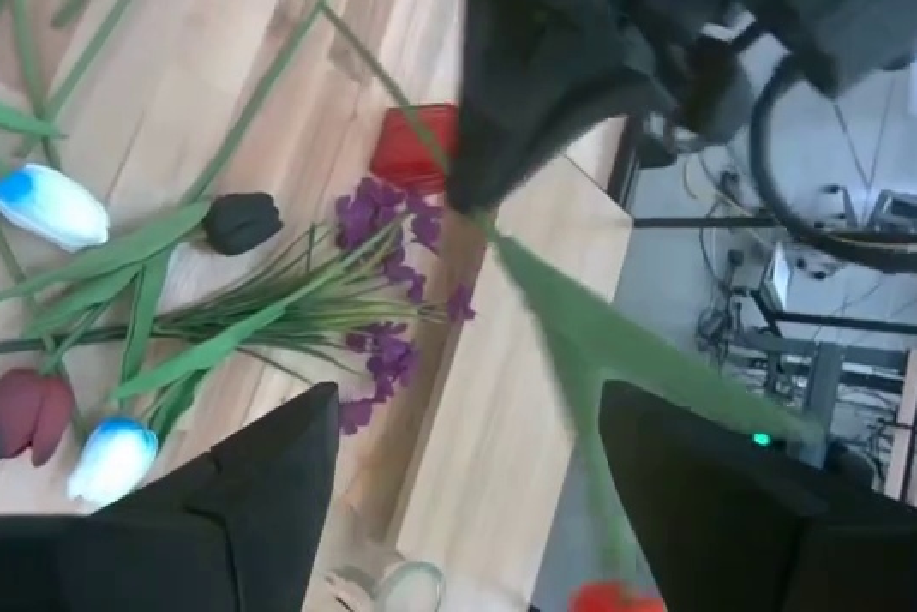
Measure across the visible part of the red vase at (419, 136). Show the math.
Physical span ≈ 5.8 cm
Edge pixels: (403, 187), (429, 106)
Apparent span = √((429 − 403)² + (187 − 106)²) = 85 px
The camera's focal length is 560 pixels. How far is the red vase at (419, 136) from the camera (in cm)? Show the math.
Distance from the camera = focal length × physical span / apparent span = 560 × 5.8 / 85 = 38.2 cm
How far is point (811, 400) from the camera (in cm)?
256.0
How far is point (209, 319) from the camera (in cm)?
33.5
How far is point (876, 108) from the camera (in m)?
4.094
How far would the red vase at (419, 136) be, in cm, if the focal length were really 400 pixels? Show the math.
Distance from the camera = focal length × physical span / apparent span = 400 × 5.8 / 85 = 27.3 cm
